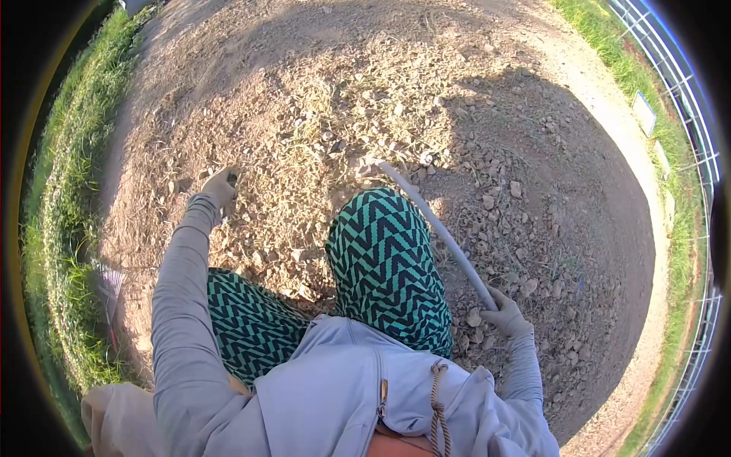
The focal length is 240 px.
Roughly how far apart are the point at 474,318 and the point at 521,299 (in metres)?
0.221

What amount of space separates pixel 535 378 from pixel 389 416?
0.364 m

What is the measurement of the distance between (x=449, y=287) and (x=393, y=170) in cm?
41.1

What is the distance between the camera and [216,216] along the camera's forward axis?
1.209 feet

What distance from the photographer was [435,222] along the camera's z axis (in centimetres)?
57.5

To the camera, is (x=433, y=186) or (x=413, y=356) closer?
(x=413, y=356)

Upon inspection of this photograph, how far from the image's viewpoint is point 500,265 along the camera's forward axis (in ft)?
2.268

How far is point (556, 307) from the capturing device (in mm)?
692

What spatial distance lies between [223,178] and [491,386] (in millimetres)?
572

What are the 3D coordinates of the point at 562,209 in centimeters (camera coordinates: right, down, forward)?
(79.7, -10.4, 72.4)

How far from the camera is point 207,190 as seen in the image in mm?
385

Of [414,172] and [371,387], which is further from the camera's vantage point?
[414,172]

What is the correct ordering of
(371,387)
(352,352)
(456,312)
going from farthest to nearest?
(456,312) → (352,352) → (371,387)

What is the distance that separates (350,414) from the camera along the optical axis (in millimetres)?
166

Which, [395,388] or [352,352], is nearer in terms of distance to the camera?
[395,388]

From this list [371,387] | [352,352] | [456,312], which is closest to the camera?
[371,387]

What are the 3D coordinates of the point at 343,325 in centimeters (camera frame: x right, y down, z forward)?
(-4.2, 14.5, 35.6)

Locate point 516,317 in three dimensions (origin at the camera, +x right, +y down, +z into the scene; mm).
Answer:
(319, 181, 417)

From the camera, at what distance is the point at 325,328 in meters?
0.370

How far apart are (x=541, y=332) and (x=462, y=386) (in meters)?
0.812

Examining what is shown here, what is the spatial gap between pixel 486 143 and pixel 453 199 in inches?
10.67

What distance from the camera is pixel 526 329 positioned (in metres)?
0.385

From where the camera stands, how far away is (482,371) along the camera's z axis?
0.197 metres
